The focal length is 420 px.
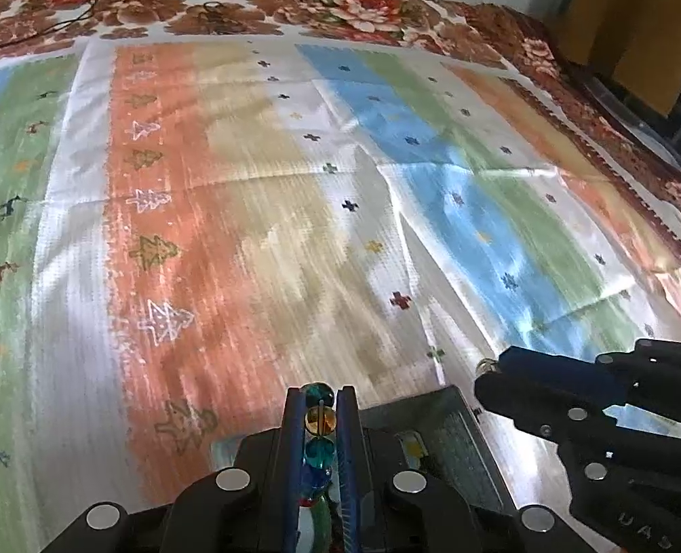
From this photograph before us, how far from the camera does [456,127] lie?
59.3 centimetres

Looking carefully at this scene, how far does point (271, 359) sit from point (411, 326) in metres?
0.115

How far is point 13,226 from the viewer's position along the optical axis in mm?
284

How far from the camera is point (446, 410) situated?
8.61 inches

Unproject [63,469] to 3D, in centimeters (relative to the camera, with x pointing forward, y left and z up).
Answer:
(18.5, 16.2, -11.2)

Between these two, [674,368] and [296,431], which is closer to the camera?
[296,431]

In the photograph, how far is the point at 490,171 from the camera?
0.530 m

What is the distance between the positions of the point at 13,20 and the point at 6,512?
0.906 m

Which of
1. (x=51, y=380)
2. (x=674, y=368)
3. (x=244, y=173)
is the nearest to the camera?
(x=674, y=368)

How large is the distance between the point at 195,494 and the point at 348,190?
0.375 metres

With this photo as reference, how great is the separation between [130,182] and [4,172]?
0.156m

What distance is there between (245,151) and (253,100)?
0.122 m

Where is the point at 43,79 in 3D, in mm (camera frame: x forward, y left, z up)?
(444, 426, 297)

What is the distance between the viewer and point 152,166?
379mm

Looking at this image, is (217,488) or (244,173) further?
(244,173)

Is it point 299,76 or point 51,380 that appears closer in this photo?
point 51,380

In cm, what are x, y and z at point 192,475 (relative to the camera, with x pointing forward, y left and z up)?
(21.5, 8.6, -11.7)

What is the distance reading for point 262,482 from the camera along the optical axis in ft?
0.252

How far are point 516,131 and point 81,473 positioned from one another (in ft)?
2.506

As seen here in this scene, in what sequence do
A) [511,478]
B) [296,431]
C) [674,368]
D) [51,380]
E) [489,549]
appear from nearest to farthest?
[489,549]
[296,431]
[674,368]
[51,380]
[511,478]

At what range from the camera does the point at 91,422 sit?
0.211m

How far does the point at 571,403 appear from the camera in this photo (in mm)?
129

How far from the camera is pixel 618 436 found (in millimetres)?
102
